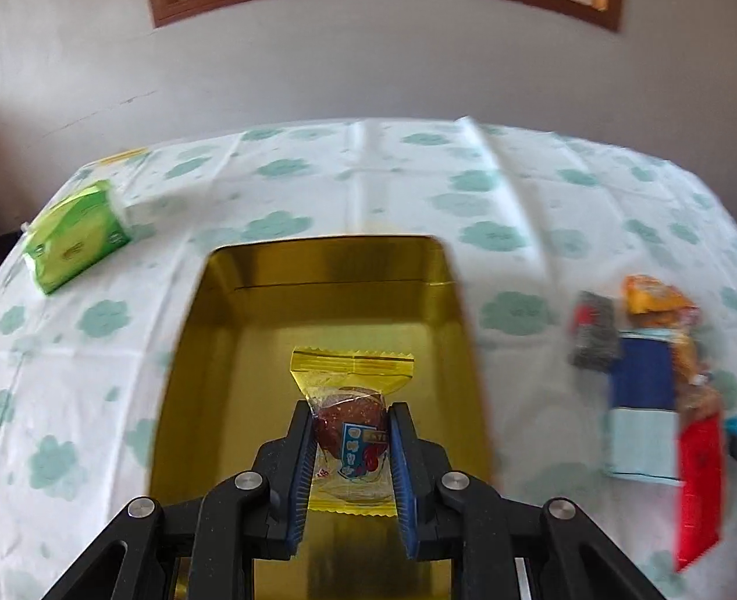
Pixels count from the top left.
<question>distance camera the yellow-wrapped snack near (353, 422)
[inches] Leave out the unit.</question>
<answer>4</answer>
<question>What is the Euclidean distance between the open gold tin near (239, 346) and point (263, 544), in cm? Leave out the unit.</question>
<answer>21</answer>
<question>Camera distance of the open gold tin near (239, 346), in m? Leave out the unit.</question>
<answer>0.25</answer>
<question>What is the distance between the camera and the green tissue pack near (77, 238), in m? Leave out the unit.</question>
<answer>0.29</answer>
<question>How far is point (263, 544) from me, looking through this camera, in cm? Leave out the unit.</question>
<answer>6</answer>
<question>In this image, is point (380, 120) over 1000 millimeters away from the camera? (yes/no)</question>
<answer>No.</answer>
